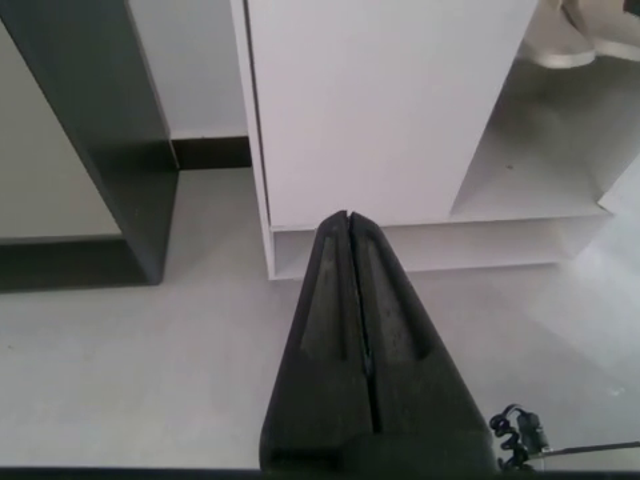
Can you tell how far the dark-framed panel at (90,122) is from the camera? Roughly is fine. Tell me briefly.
41 cm, roughly.
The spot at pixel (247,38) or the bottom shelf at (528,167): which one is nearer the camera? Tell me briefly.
The spot at pixel (247,38) is closer to the camera.
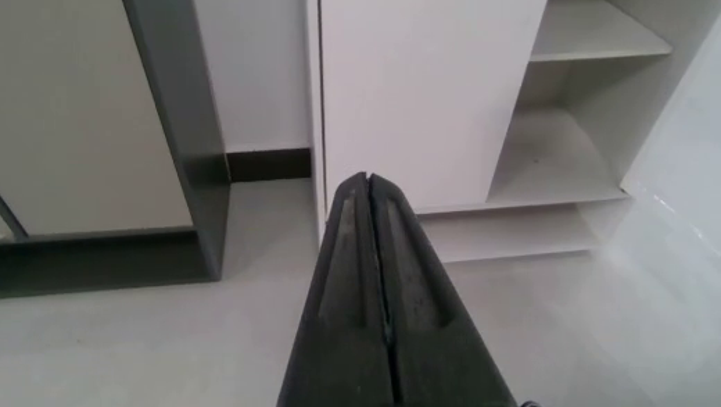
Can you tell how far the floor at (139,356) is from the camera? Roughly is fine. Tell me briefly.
57 cm, roughly.
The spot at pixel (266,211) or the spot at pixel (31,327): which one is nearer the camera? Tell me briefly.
The spot at pixel (31,327) is closer to the camera.
